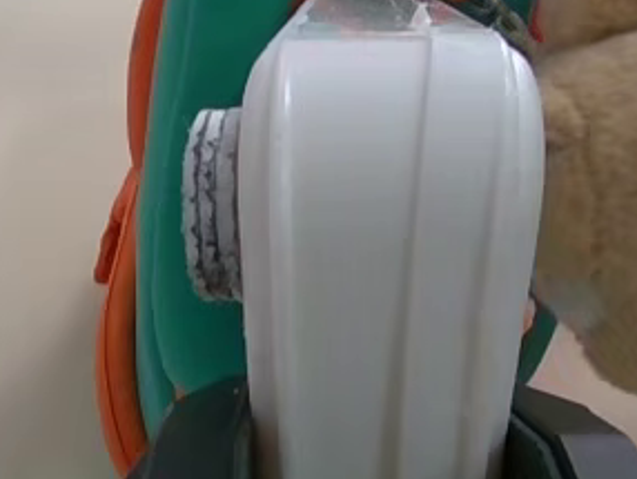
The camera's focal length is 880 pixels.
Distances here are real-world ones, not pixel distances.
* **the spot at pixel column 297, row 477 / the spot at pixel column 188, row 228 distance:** 3 cm.
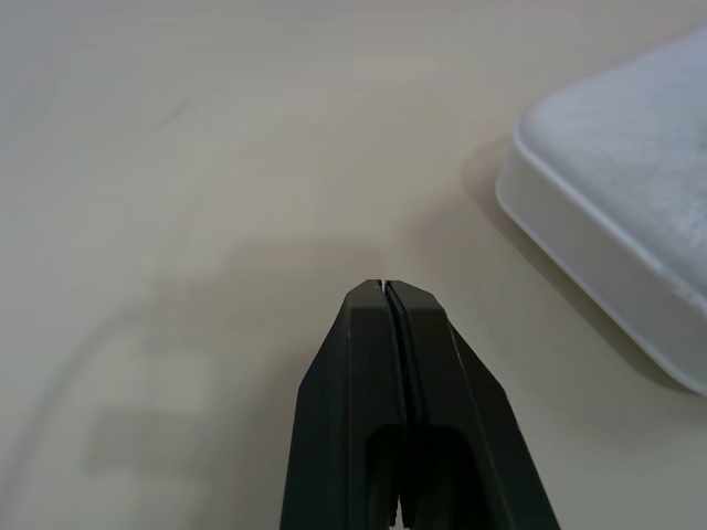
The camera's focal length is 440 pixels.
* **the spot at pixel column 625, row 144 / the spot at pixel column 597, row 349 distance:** 5 cm.
